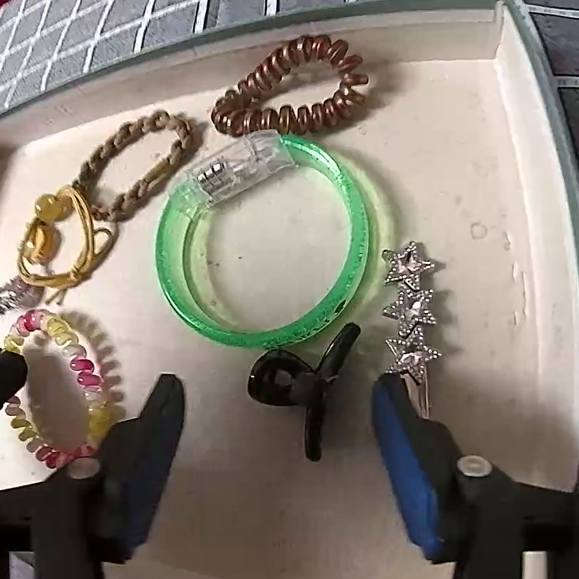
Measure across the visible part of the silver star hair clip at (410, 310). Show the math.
Real size ≈ 4.7 cm
Endpoints: (408, 242), (413, 387)
Apparent size = √((413 - 408)² + (387 - 242)²) = 145 px
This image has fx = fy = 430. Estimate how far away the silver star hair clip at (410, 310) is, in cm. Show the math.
Distance from the camera = focal length × real size / apparent size = 430 × 4.7 / 145 = 13.9 cm
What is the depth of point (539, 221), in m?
0.123
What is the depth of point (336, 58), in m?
0.143
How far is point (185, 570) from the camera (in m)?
0.140
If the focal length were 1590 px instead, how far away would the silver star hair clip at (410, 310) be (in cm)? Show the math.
Distance from the camera = focal length × real size / apparent size = 1590 × 4.7 / 145 = 51.5 cm
